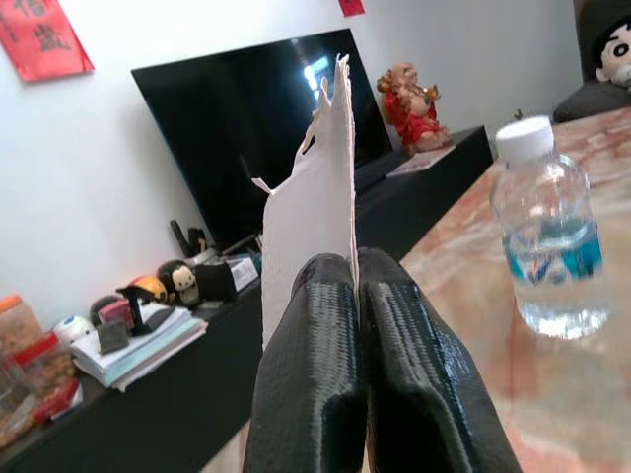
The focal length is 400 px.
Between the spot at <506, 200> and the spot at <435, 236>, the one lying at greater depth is the spot at <435, 236>.
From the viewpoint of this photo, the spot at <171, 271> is 50 inches away.
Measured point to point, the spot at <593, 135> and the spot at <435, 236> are 14 inches apart.
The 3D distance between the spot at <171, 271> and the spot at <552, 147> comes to 47 inches.
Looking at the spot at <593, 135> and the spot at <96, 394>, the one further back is the spot at <96, 394>.
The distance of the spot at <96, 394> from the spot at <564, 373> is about 35 inches.
